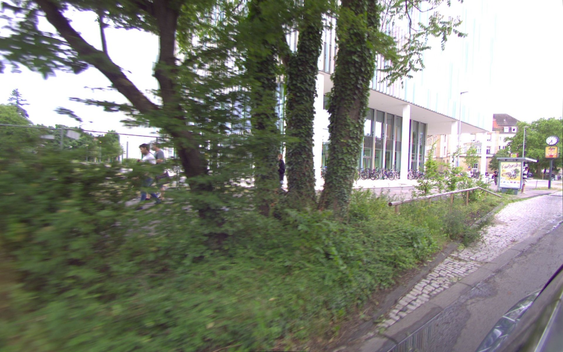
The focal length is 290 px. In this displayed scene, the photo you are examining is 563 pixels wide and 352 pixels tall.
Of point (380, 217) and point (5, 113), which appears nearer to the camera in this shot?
point (380, 217)

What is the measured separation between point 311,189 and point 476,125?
50.9 metres

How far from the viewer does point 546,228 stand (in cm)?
837

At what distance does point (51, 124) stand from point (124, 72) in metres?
0.87

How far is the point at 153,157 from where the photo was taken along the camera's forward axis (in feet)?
12.8

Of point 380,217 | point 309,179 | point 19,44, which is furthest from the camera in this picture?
point 380,217

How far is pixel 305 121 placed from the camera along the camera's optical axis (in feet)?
17.5

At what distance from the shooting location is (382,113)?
120 feet

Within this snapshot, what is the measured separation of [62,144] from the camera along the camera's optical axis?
2.84 metres

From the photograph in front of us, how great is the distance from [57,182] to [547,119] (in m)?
102

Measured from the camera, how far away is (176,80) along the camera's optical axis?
2.48 m

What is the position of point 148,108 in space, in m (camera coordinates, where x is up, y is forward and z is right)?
(0.53, 2.54, -1.13)

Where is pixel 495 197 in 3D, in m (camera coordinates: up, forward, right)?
(-1.24, 14.87, 11.15)

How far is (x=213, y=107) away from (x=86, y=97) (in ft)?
4.90

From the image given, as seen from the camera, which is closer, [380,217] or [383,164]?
[380,217]

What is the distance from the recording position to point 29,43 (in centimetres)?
210

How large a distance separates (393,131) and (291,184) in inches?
1438

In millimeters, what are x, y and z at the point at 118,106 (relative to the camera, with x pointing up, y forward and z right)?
(594, 2726, -1493)

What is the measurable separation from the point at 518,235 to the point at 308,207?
6055mm

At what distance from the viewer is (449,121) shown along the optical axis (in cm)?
4261

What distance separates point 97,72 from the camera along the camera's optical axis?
2.27 meters

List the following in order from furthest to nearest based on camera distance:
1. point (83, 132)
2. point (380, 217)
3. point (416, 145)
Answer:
1. point (416, 145)
2. point (380, 217)
3. point (83, 132)

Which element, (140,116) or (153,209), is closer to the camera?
(140,116)
